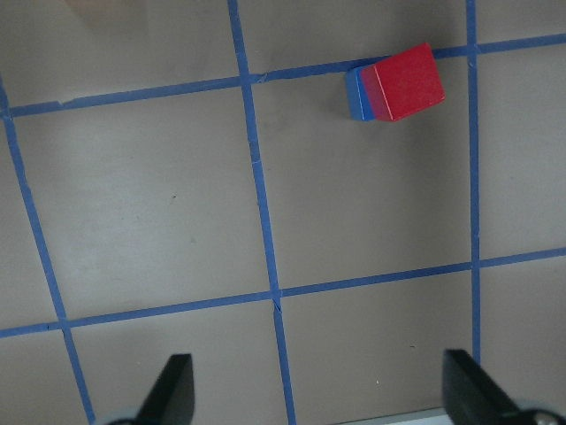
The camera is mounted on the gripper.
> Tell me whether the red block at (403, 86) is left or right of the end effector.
right
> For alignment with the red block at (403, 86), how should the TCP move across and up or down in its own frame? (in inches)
right: 3.3 inches / up: 5.6 inches
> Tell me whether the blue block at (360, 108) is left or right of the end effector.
right
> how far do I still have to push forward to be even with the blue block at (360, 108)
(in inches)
9.6 inches
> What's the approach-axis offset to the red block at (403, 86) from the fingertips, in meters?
0.192 meters
